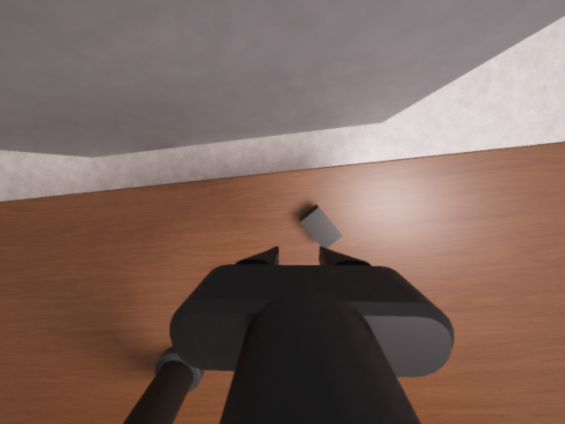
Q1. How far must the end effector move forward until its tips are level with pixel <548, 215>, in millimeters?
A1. About 146 millimeters.

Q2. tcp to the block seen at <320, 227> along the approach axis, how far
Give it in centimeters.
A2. Still 11.9 centimeters.

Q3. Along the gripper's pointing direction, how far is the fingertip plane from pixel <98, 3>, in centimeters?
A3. 10.3 centimeters or so.

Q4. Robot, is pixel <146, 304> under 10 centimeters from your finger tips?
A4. no

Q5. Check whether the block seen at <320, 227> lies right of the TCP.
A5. yes

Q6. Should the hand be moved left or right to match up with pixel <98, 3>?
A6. My answer: left.

